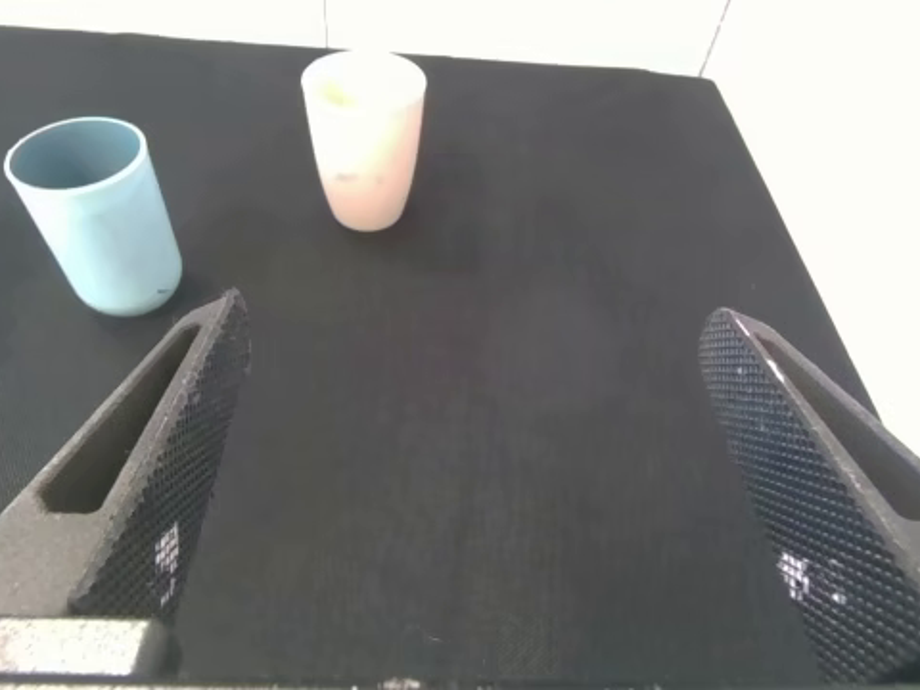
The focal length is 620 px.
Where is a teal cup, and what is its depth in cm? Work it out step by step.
Location: (100, 211)
Endpoints: (49, 246), (158, 181)
Apparent size = sqrt((158 - 49)^2 + (246 - 181)^2) = 127 px
Real size ≈ 6.9 cm
Depth = focal length * real size / apparent size = 620 * 6.9 / 127 = 33.7 cm
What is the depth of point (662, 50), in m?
0.632
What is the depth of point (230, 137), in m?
0.525
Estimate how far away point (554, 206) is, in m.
0.487
